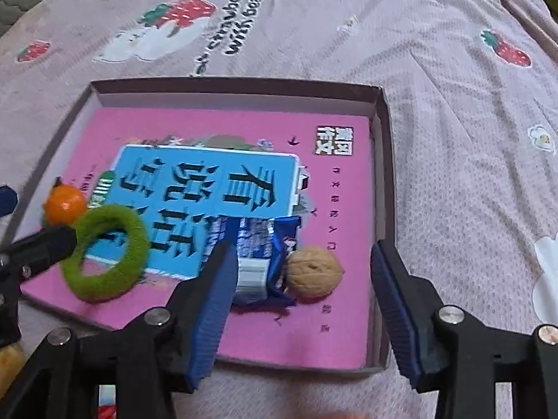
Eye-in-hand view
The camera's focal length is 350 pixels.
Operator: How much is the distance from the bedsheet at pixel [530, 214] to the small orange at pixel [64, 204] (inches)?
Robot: approximately 14.7in
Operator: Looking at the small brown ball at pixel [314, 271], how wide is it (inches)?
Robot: approximately 1.3in
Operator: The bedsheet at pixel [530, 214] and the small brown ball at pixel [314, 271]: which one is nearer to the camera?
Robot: the small brown ball
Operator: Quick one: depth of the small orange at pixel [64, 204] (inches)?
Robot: approximately 8.7in
